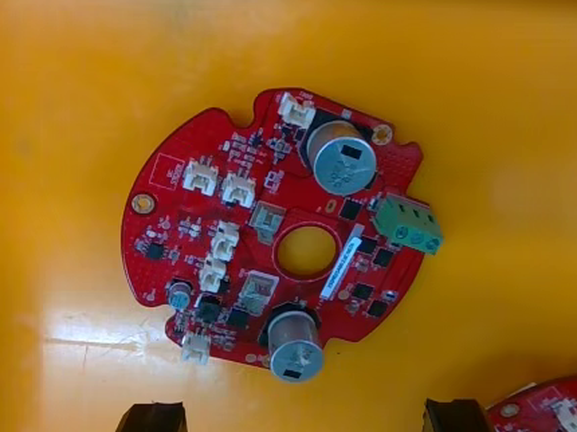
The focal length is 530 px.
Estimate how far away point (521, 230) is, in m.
0.166
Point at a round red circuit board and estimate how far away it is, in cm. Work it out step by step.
Location: (282, 236)
Endpoints: (165, 322), (393, 129)
Apparent span = sqrt((393 - 165)**2 + (322 - 129)**2) = 299 px
True span ~ 9.2 cm
Distance = focal length * true span / apparent span = 530 * 9.2 / 299 = 16.3 cm
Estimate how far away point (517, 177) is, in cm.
16.1
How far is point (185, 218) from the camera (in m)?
0.150
